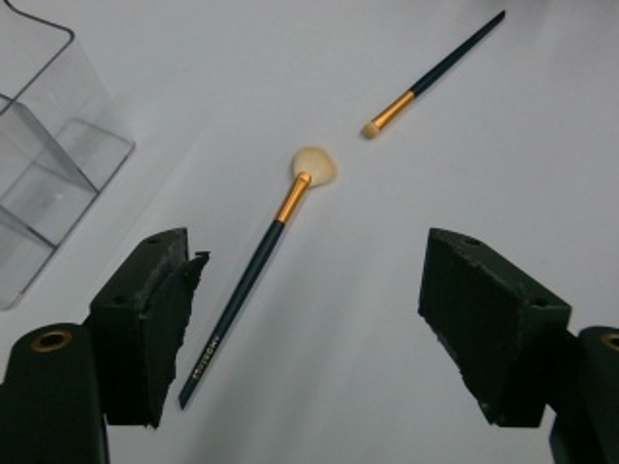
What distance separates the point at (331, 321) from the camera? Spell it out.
nine inches
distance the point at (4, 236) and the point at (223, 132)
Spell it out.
five inches
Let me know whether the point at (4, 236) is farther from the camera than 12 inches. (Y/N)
N
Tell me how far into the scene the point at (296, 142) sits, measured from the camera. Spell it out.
ten inches
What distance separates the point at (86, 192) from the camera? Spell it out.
nine inches
